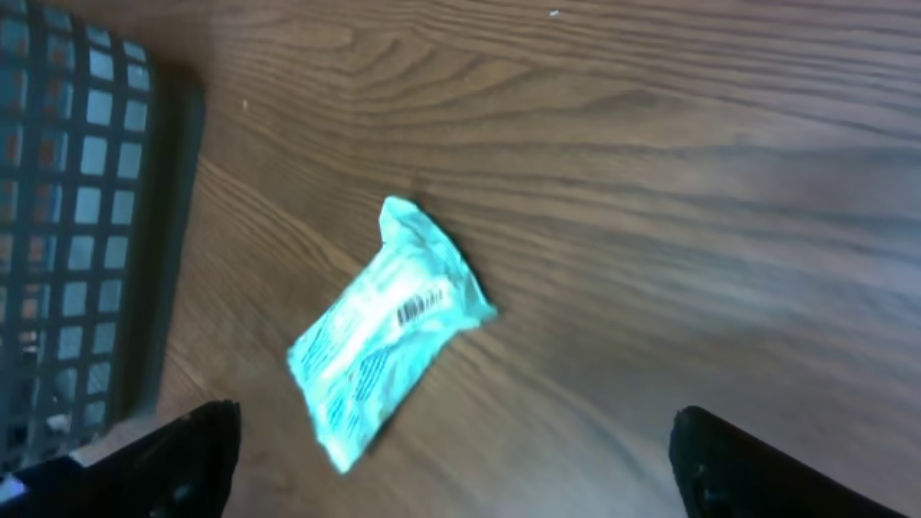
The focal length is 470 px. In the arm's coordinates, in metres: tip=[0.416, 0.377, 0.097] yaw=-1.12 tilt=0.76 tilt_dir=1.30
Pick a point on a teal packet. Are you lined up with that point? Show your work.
Teal packet: at (360, 359)
Going straight down, the gripper lands at: (614, 358)
Error right in the image ≈ -0.113 m
Error up in the image ≈ -0.009 m
Image right, in the arm's axes = (cos(yaw), sin(yaw)) = (cos(-1.12), sin(-1.12)) = (0.436, -0.900)
Image up, in the arm's axes = (-sin(yaw), cos(yaw)) = (0.900, 0.436)
Move = error right × image right + error up × image up = -0.113 × (0.436, -0.900) + (-0.009) × (0.900, 0.436) = (-0.057, 0.098) m
Target = tip + move = (0.416, 0.377) + (-0.057, 0.098) = (0.359, 0.475) m
Distance to move = √((-0.057)² + 0.098²) = 0.113 m
Lined up (within 0.02 m)? 0.113 ≥ 0.02, so no
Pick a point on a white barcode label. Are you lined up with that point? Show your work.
White barcode label: at (418, 307)
Going straight down, the gripper lands at: (614, 358)
Error right in the image ≈ -0.076 m
Error up in the image ≈ 0.017 m
Image right, in the arm's axes = (cos(yaw), sin(yaw)) = (cos(-1.12), sin(-1.12)) = (0.436, -0.900)
Image up, in the arm's axes = (-sin(yaw), cos(yaw)) = (0.900, 0.436)
Move = error right × image right + error up × image up = -0.076 × (0.436, -0.900) + 0.017 × (0.900, 0.436) = (-0.018, 0.076) m
Target = tip + move = (0.416, 0.377) + (-0.018, 0.076) = (0.398, 0.453) m
Distance to move = √((-0.018)² + 0.076²) = 0.078 m
Lined up (within 0.02 m)? 0.078 ≥ 0.02, so no
